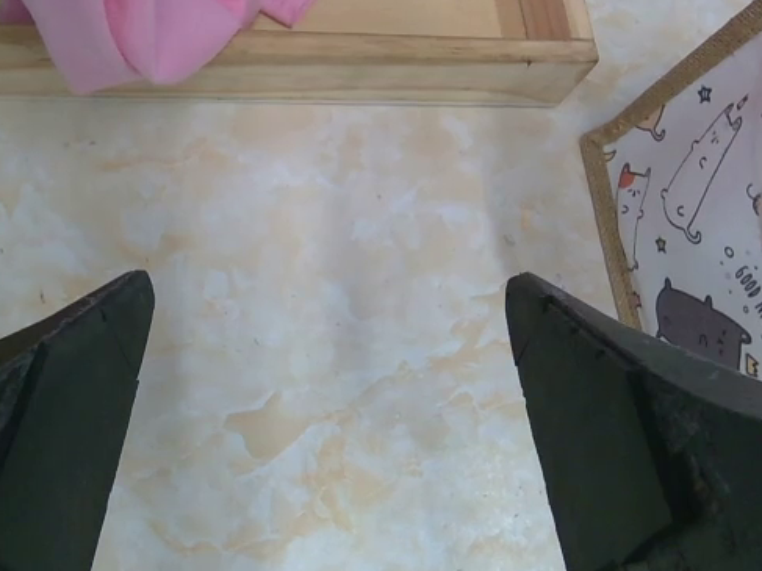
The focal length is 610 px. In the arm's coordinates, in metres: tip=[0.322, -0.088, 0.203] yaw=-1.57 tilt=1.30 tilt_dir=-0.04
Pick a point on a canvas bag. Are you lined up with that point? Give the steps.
Canvas bag: at (701, 174)
Going straight down, the gripper lands at: (283, 394)
Offset right in the image: about 0.196 m
Offset up in the image: about 0.095 m
Image right, in the arm's axes = (cos(yaw), sin(yaw)) = (cos(-1.57), sin(-1.57)) = (0.001, -1.000)
Image up, in the arm's axes = (-sin(yaw), cos(yaw)) = (1.000, 0.001)
Move = offset right * image right + offset up * image up = 0.196 * (0.001, -1.000) + 0.095 * (1.000, 0.001) = (0.095, -0.196) m
Goal = tip + move = (0.322, -0.088) + (0.095, -0.196) = (0.417, -0.284) m
Length of the move = sqrt(0.095^2 + (-0.196)^2) = 0.218 m
Lined up (within 0.02 m)? 0.218 >= 0.02, so no
